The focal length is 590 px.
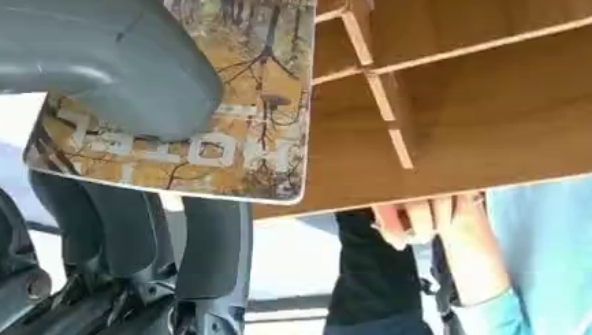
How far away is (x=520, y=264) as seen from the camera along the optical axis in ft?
3.01

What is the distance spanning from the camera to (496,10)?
19.2 centimetres

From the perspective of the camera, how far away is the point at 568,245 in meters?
0.88

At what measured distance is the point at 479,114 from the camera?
24.0cm

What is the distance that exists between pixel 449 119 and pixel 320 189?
0.06m

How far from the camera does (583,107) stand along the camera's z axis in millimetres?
228

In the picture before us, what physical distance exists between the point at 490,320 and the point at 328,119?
0.71m

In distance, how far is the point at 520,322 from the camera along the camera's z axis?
891 mm

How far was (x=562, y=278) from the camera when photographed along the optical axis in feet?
2.88

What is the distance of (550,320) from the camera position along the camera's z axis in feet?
2.89

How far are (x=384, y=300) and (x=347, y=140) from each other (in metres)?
1.49

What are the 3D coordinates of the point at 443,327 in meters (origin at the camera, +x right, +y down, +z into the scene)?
(0.460, 0.509, 1.919)

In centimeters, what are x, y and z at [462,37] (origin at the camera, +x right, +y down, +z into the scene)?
(4.9, -3.8, 19.2)

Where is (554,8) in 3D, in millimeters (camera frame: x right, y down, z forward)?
(71, -44, 186)

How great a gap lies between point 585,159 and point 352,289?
153.4cm

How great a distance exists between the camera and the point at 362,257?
1739 millimetres
